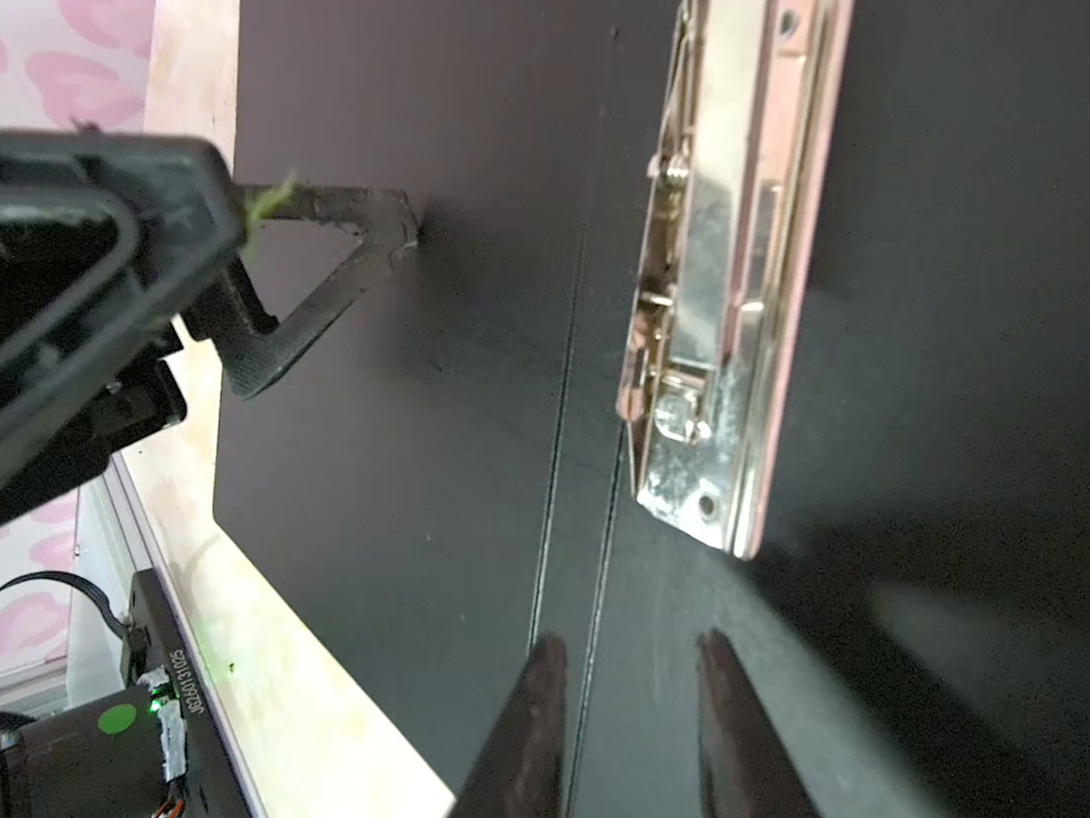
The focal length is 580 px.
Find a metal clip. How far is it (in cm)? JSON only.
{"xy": [738, 165], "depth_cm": 9.7}
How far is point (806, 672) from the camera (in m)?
0.106
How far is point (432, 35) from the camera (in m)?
0.174
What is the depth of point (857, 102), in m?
0.097
